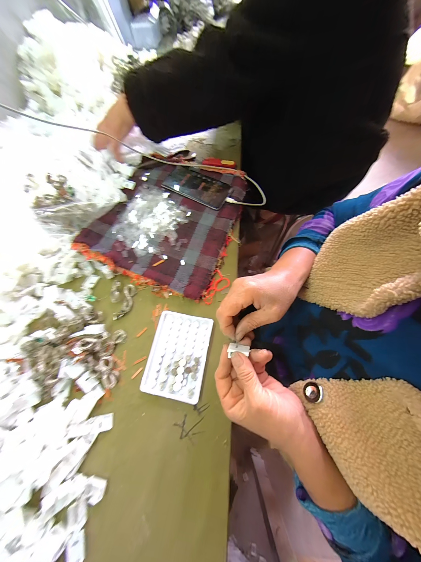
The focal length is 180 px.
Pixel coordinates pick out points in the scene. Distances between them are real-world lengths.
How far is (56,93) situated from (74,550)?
1.04 metres

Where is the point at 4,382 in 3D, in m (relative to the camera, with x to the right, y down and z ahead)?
(-0.331, 0.162, 0.292)

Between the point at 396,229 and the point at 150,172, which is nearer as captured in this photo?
the point at 396,229

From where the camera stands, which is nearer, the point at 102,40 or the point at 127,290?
the point at 127,290

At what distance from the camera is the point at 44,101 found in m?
0.57

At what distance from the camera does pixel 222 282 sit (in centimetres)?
35.5

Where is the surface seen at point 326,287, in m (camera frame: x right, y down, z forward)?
(0.155, 0.008, 0.244)

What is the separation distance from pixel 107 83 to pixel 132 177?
464 millimetres

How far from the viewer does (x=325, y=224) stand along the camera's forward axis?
1.053ft

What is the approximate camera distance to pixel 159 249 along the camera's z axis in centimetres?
37.3

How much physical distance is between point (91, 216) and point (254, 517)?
4.277ft

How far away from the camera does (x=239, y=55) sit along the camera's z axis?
1.144 ft

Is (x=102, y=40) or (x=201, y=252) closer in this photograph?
(x=201, y=252)

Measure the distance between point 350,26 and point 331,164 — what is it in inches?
10.72

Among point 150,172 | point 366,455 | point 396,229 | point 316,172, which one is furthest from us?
point 316,172

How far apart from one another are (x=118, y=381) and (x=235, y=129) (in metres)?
0.68

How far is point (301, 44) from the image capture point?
0.36 metres

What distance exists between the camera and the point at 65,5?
2.079 ft

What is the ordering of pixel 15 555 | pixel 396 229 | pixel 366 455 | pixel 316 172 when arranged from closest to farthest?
pixel 366 455, pixel 396 229, pixel 15 555, pixel 316 172

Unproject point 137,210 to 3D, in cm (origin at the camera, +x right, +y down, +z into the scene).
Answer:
(-16.2, -15.6, 40.4)

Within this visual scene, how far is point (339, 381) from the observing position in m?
0.21

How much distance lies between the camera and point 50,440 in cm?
26.0

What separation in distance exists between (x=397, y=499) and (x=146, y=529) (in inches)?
11.19
